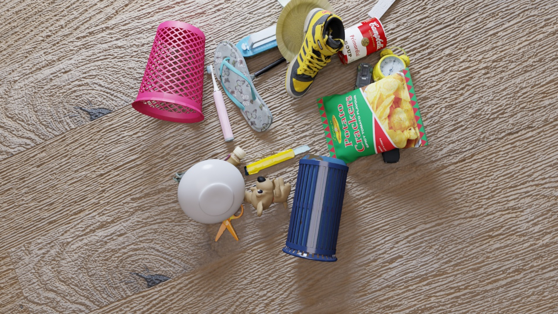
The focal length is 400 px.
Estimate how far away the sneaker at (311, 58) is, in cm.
102.3
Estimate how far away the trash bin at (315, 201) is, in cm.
101.7
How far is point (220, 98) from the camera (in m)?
1.096
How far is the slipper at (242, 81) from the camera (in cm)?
108.1
